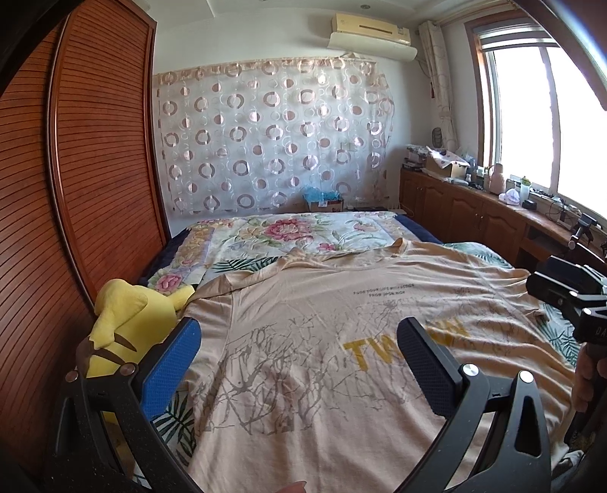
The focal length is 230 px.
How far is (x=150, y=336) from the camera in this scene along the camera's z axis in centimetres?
43.7

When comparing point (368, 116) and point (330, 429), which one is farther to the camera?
point (368, 116)

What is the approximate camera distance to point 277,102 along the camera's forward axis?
5.693 ft

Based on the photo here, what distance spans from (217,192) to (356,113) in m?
1.486

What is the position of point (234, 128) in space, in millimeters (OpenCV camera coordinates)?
(-551, -1107, 1792)

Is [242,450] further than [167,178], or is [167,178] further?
[167,178]

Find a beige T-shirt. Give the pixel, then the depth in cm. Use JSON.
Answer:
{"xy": [315, 341], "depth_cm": 28.1}

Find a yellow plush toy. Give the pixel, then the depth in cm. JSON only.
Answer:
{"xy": [125, 326], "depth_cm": 39.7}

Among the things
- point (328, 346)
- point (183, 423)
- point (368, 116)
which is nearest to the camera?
point (183, 423)

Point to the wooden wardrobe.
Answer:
(87, 182)

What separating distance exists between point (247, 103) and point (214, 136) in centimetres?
41.2

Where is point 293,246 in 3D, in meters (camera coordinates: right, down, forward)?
(-0.016, -0.039, 1.139)

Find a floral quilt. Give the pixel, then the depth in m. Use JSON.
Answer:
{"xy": [296, 235], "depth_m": 1.255}

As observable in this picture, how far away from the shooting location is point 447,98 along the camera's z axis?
1486 millimetres

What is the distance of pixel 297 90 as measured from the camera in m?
1.703

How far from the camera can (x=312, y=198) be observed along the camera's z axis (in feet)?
6.603

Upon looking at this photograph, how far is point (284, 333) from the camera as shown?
0.964 ft

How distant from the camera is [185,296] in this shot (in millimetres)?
630

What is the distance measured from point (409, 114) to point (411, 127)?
0.448 feet

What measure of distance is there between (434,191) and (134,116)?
2146 mm

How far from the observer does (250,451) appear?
0.502 feet
